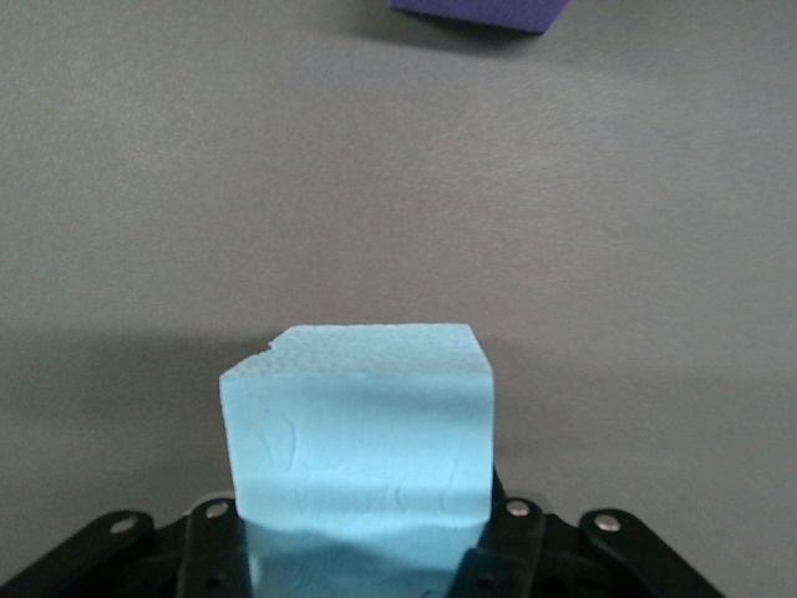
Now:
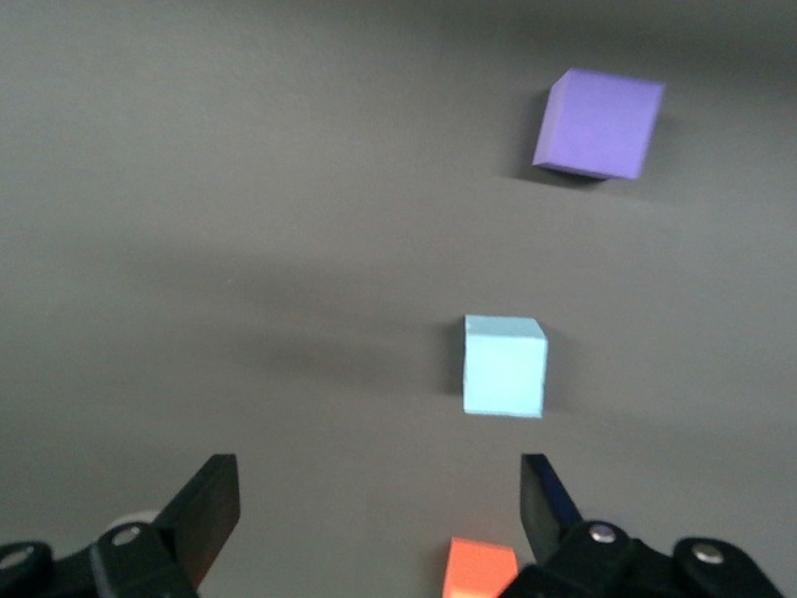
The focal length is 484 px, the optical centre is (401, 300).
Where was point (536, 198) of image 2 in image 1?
[408, 75]
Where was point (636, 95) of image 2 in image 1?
out of view
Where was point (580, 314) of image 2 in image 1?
[527, 314]
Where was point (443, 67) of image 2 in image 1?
out of view
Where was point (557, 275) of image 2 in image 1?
[470, 236]
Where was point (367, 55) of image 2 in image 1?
out of view
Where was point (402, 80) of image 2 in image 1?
out of view
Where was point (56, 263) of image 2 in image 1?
out of view
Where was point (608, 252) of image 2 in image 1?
[564, 180]
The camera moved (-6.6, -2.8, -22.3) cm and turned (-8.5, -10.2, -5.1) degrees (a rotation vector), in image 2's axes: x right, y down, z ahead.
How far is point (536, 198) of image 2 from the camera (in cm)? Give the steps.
Same point in image 1: (408, 75)
Lens distortion: small
With the camera's turn undone = (408, 75) rotated by (8.5, 10.2, 5.1) degrees = (526, -21)
Disparity in y = -21 - 198 = -219 px
Pixels from centre = -21 - 300 = -321 px
Depth = (focal length * move down - pixels from centre * move ahead) / disparity = (484 * (-2.8) - (-321) * (-22.3)) / (-219) = (-1355.2 - 7158.3) / (-219) = -8513.5 / (-219) = 38.9 cm
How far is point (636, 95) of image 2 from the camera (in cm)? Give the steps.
Same point in image 1: out of view, so can't triangulate
Depth by eye ≈ 31.4 cm
